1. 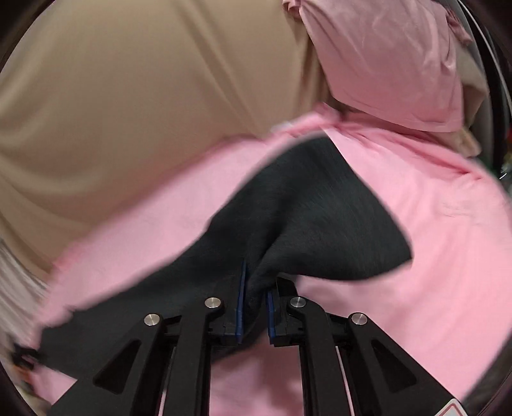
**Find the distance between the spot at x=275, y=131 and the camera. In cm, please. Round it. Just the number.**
46

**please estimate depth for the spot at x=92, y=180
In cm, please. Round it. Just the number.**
41

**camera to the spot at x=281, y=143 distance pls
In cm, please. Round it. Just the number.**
42

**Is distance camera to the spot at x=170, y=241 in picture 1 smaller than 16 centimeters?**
No.

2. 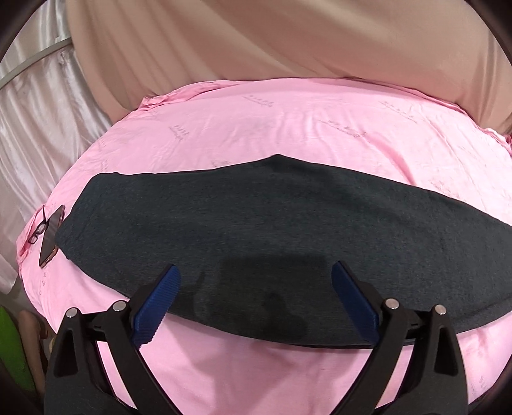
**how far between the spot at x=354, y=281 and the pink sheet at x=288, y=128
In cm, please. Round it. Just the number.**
29

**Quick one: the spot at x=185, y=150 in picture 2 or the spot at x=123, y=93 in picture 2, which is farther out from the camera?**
spot at x=123, y=93 in picture 2

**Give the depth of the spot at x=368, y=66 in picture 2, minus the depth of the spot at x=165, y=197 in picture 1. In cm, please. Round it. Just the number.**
-19

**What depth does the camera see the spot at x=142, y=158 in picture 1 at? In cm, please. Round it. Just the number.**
44

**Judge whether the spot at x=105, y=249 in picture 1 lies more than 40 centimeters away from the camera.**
Yes.

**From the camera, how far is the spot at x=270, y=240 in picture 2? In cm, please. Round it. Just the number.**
18

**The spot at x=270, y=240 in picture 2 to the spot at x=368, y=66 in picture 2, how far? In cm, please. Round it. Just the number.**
49

